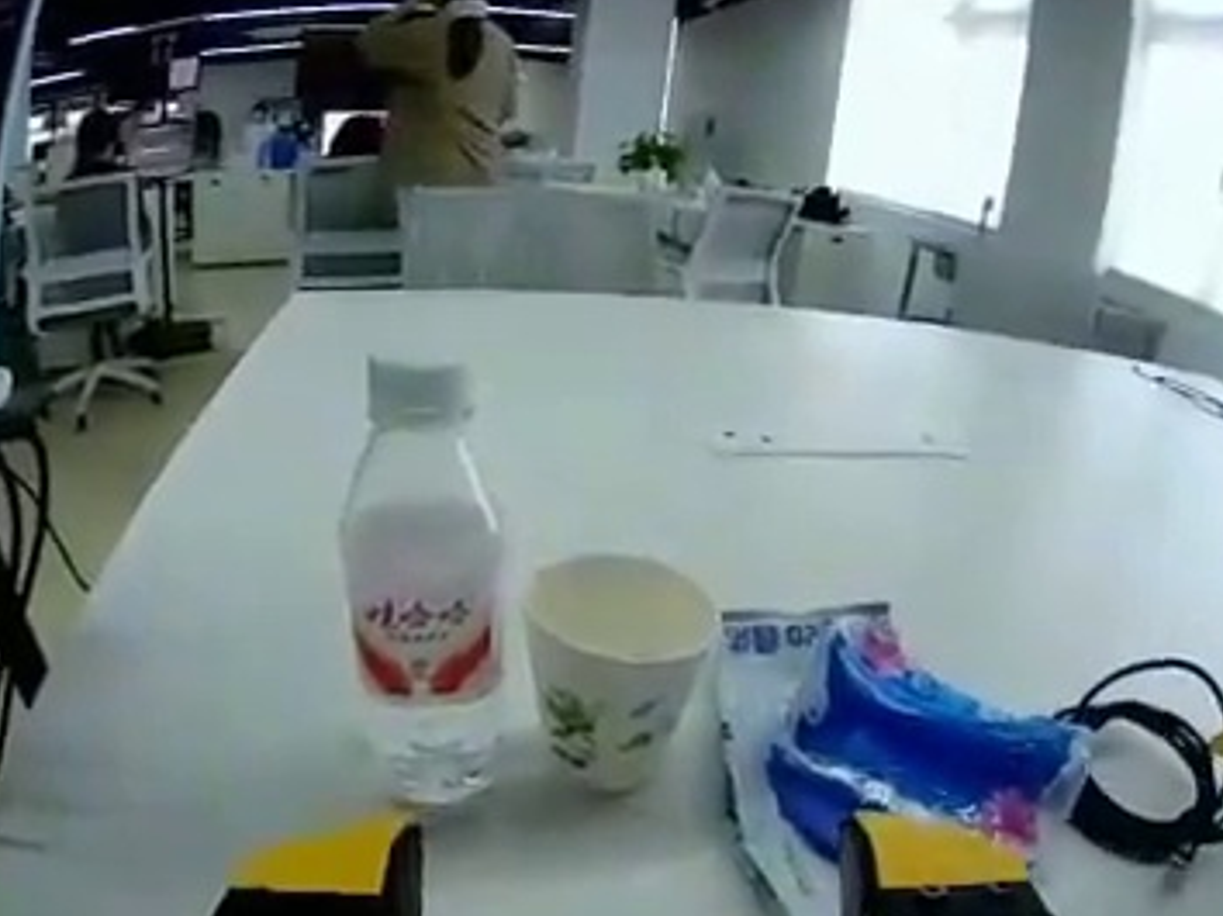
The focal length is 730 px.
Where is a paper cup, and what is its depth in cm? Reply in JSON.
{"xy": [623, 627], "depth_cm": 28.7}
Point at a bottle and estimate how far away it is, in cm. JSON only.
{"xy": [423, 547], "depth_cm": 21.5}
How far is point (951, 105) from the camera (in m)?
3.271
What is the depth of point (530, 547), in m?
0.452
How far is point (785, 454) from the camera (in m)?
0.636
